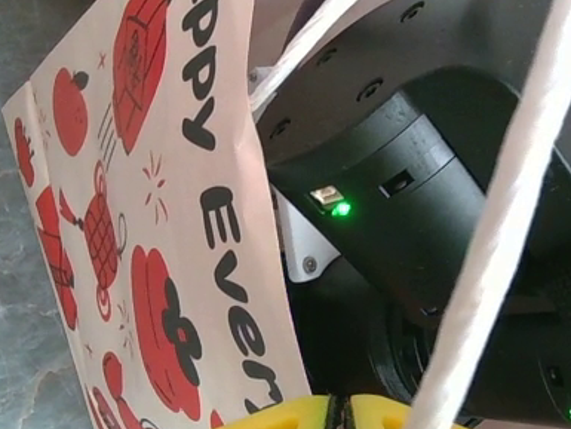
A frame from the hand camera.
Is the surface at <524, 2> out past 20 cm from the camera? no
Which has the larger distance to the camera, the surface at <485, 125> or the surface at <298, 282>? the surface at <298, 282>
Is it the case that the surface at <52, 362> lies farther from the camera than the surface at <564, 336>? yes
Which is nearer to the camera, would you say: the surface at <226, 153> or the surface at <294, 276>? the surface at <226, 153>
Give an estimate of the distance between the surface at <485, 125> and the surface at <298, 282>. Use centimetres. approximately 12 cm
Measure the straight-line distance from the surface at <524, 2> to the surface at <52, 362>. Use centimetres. approximately 31 cm
